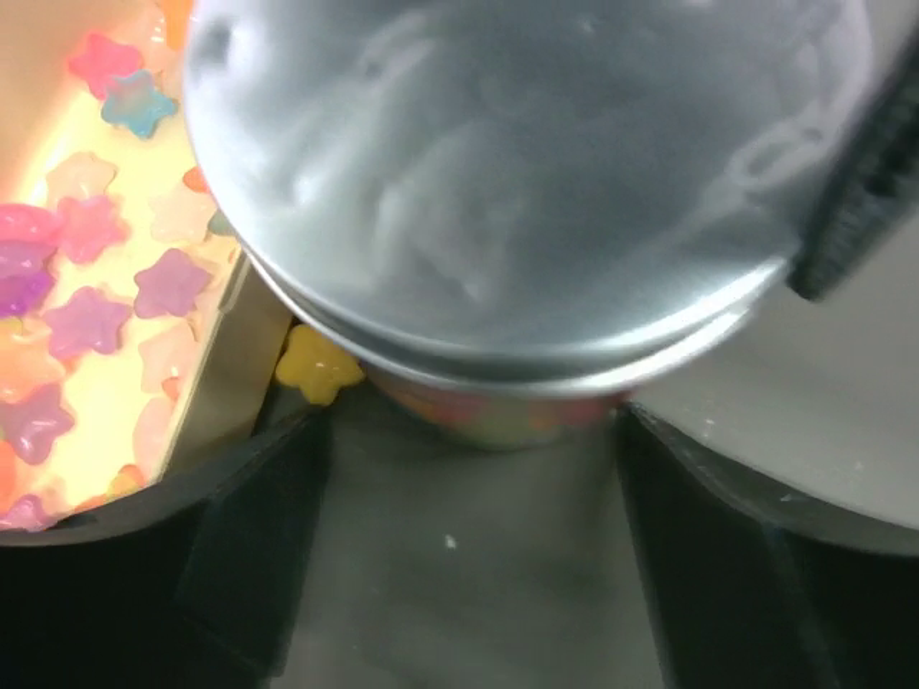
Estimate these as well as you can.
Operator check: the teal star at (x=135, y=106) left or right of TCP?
left
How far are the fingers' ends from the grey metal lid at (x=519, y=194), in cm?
9.5
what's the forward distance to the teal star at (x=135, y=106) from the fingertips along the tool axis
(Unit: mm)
84
